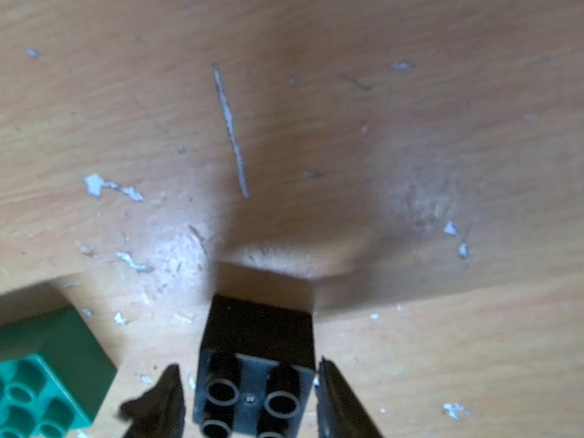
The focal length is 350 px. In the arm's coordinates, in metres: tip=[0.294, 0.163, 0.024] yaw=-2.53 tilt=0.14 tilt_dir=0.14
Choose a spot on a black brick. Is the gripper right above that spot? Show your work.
Black brick: at (254, 361)
Where the gripper would land: (243, 382)
Error right in the picture ≈ 0.003 m
Error up in the picture ≈ 0.010 m
Picture right, in the arm's axes = (cos(yaw), sin(yaw)) = (cos(-2.53), sin(-2.53)) = (-0.819, -0.574)
Picture up, in the arm's axes = (-sin(yaw), cos(yaw)) = (0.574, -0.819)
Move = error right × picture right + error up × picture up = 0.003 × (-0.819, -0.574) + 0.010 × (0.574, -0.819) = (0.003, -0.010) m
Goal = tip + move = (0.294, 0.163) + (0.003, -0.010) = (0.297, 0.153) m
Length of the move = √(0.003² + (-0.010)²) = 0.010 m
Lined up (within 0.02 m)? 0.010 < 0.02, so yes
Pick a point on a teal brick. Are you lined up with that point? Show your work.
Teal brick: at (19, 376)
Where the gripper would land: (243, 382)
Error right in the picture ≈ -0.065 m
Error up in the picture ≈ -0.004 m
Picture right, in the arm's axes = (cos(yaw), sin(yaw)) = (cos(-2.53), sin(-2.53)) = (-0.819, -0.574)
Picture up, in the arm's axes = (-sin(yaw), cos(yaw)) = (0.574, -0.819)
Move = error right × picture right + error up × picture up = -0.065 × (-0.819, -0.574) + (-0.004) × (0.574, -0.819) = (0.051, 0.041) m
Goal = tip + move = (0.294, 0.163) + (0.051, 0.041) = (0.345, 0.204) m
Length of the move = √(0.051² + 0.041²) = 0.065 m
Lined up (within 0.02 m)? 0.065 ≥ 0.02, so no
